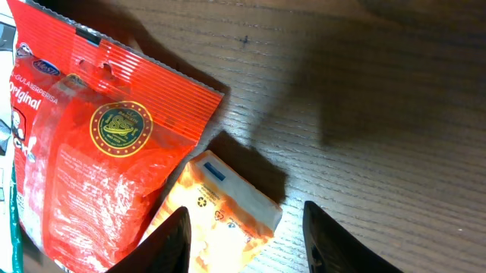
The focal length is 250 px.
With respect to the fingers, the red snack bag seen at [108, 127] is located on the left.
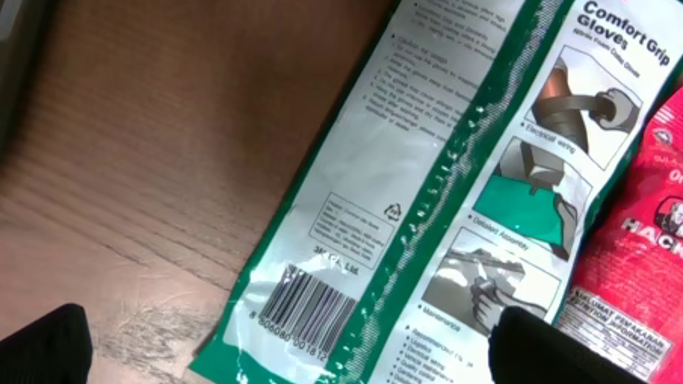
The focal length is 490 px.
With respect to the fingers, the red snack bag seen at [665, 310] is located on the right.
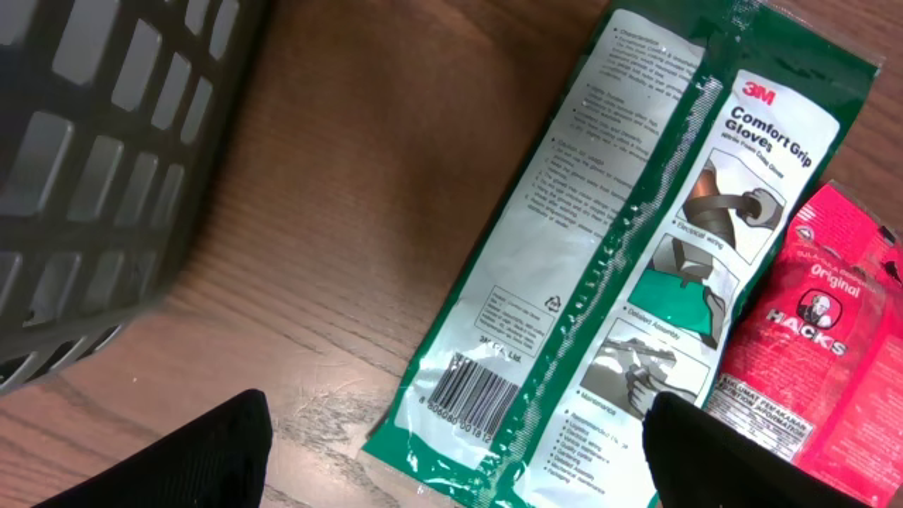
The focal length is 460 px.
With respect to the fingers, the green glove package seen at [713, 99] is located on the right.
